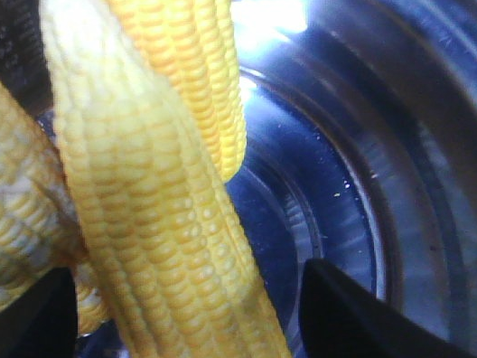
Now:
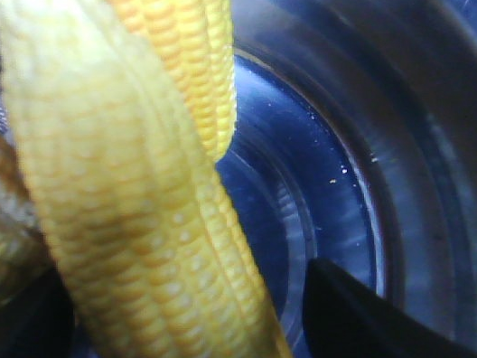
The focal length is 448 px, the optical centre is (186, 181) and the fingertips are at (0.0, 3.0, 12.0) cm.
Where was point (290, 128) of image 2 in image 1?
[298, 147]
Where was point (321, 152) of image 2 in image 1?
[326, 168]
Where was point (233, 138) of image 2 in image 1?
[245, 156]
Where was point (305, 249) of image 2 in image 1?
[313, 254]
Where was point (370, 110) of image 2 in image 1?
[367, 130]
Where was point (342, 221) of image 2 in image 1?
[345, 229]
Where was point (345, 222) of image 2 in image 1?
[348, 231]
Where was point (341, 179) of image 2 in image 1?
[344, 193]
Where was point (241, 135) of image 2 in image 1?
[254, 152]
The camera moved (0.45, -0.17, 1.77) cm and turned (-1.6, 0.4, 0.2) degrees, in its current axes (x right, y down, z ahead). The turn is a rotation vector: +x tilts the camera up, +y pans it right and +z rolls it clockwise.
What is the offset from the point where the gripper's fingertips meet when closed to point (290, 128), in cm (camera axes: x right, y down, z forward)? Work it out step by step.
Same point in image 1: (298, 147)
Lens distortion: small
With the camera's turn undone = (298, 147) rotated by (1.6, -0.4, -0.2) degrees = (295, 134)
Shift in y = 134 − 128 = 6 px, too small to triangulate
Depth ≈ 19.1 cm
Right of the camera = (x − centre x) × depth ÷ focal length = (290 − 186) × 19.1 ÷ 448 = 4.4 cm
Down from the camera = (y − centre y) × depth ÷ focal length = (128 − 181) × 19.1 ÷ 448 = -2.3 cm
From the fingertips = (right, down, depth) − fingertips = (4.4, -2.3, 19.1) − (0.0, 3.0, 12.0) = (4.4, -5.3, 7.1) cm
Would the fingertips close on that exact spot? no
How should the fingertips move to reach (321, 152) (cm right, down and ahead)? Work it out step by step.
Same point in image 1: (326, 168)
Lens distortion: small
With the camera's turn undone = (326, 168) rotated by (1.6, -0.4, -0.2) degrees = (323, 155)
Shift in y = 155 − 152 = 3 px, too small to triangulate
Depth ≈ 18.9 cm
Right of the camera = (x − centre x) × depth ÷ focal length = (321 − 186) × 18.9 ÷ 448 = 5.7 cm
Down from the camera = (y − centre y) × depth ÷ focal length = (152 − 181) × 18.9 ÷ 448 = -1.2 cm
From the fingertips = (right, down, depth) − fingertips = (5.7, -1.2, 18.9) − (0.0, 3.0, 12.0) = (5.7, -4.2, 6.9) cm
Would the fingertips close on that exact spot? no
